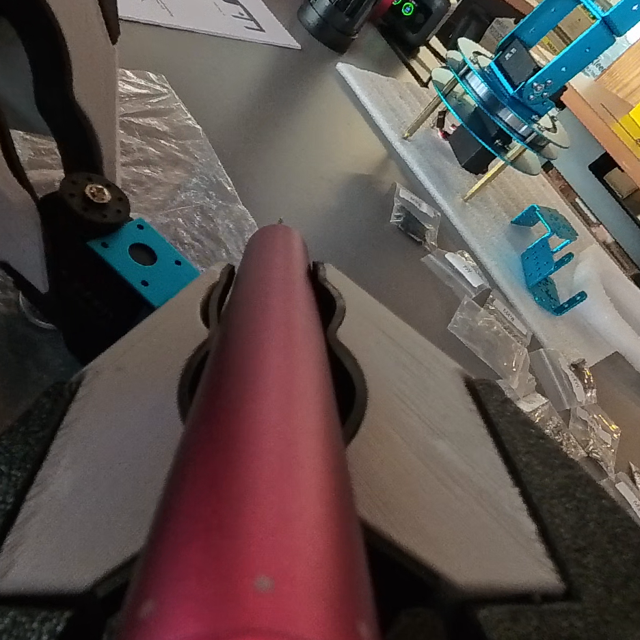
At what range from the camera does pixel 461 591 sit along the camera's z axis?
64mm

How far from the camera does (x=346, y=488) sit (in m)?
0.062

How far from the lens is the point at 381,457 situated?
8.0 centimetres

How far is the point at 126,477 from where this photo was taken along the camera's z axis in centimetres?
7.5

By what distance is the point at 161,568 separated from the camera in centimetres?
4.8

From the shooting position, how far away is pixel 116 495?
72 mm

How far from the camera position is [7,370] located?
15.8 cm

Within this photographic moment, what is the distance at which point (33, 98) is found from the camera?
15.7cm

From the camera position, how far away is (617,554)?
0.069 metres
